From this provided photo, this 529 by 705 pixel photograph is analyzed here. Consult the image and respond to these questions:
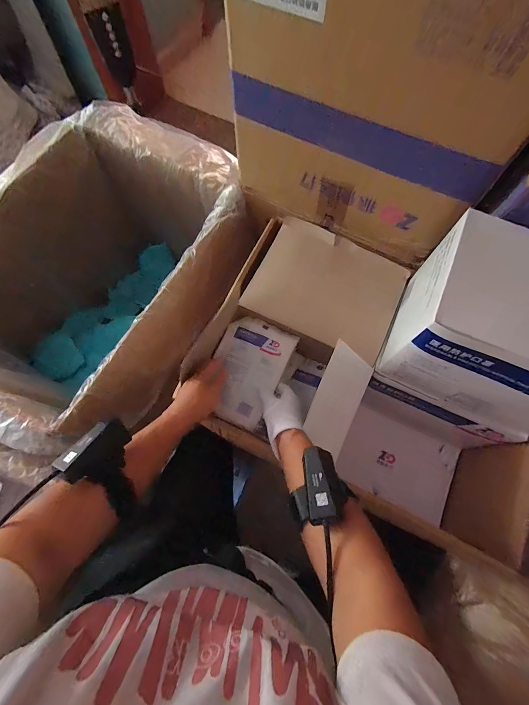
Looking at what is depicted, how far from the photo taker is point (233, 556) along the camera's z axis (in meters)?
0.395

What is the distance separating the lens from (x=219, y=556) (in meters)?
0.401

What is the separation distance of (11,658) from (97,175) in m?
0.893

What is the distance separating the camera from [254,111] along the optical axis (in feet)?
1.616

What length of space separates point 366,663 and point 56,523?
27.6cm

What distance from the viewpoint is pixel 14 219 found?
66.0cm

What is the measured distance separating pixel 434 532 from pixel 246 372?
1.418 ft

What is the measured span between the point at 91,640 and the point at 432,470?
663 mm

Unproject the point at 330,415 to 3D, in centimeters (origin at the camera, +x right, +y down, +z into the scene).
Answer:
(10.0, 9.5, 46.3)

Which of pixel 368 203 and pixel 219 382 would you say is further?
pixel 368 203

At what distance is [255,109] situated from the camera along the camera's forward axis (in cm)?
48.8

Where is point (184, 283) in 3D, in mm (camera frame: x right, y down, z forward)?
(-152, -132, 589)

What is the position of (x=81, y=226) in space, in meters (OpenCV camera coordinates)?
(-0.478, -0.328, 0.803)

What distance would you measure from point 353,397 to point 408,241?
0.299 meters

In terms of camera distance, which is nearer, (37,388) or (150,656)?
(150,656)

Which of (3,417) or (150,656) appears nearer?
(150,656)

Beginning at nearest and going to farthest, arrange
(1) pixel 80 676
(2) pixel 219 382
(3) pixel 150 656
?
(1) pixel 80 676 < (3) pixel 150 656 < (2) pixel 219 382

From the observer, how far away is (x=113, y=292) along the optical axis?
3.275 feet

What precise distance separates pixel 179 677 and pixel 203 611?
74 millimetres

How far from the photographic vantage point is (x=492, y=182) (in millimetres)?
409

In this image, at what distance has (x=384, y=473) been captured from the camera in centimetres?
73.6

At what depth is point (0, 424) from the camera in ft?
1.590

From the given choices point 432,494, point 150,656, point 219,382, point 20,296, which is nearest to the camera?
point 150,656
